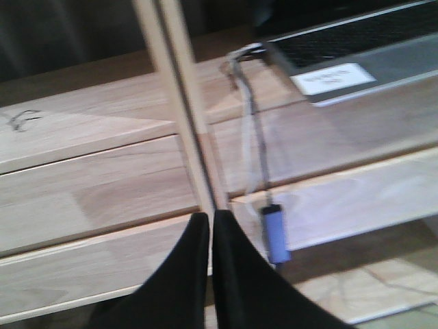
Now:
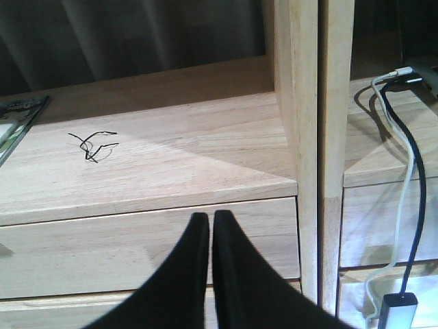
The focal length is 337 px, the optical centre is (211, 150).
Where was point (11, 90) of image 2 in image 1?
out of view
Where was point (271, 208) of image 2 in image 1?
[161, 145]
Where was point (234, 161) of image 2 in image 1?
[132, 116]
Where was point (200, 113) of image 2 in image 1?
[110, 89]
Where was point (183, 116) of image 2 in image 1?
[95, 93]
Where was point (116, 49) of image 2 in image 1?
[36, 49]
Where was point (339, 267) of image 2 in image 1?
[227, 193]
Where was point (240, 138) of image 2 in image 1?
[139, 102]
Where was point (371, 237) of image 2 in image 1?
[240, 163]
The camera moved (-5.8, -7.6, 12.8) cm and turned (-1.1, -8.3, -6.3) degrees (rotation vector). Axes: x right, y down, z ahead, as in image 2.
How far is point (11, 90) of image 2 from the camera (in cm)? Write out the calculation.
In image 1: out of view, so can't triangulate
Depth by eye ≈ 71.1 cm
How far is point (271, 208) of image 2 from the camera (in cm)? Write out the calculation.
In image 1: (161, 145)
Lens distortion: small
With the camera's turn undone = (161, 145) rotated by (1.1, 8.3, 6.3) degrees = (211, 136)
Shift in y = 136 - 208 = -72 px
Pixels from centre = 136 - 150 = -14 px
Depth = (focal length * move down - pixels from centre * move ahead) / shift = (337 * (-7.6) - (-14) * 12.8) / (-72) = (-2561.2 - (-179.2)) / (-72) = -2382 / (-72) = 33.1 cm
